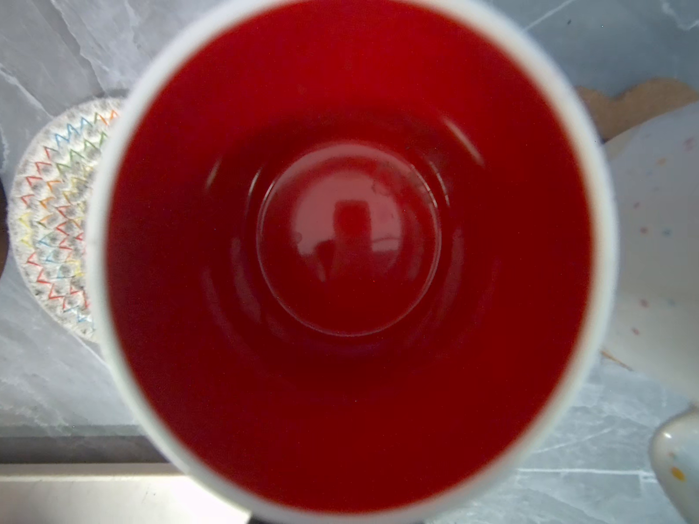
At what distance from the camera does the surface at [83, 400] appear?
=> 14.8 centimetres
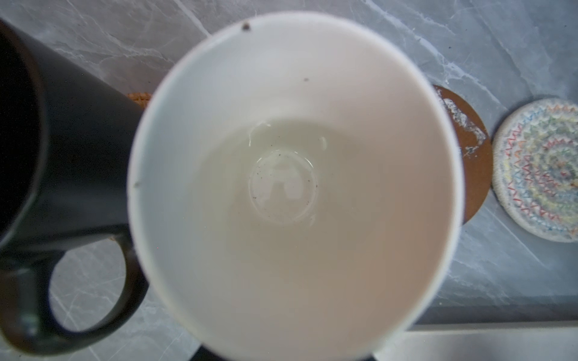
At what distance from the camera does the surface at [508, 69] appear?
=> 17.1 centimetres
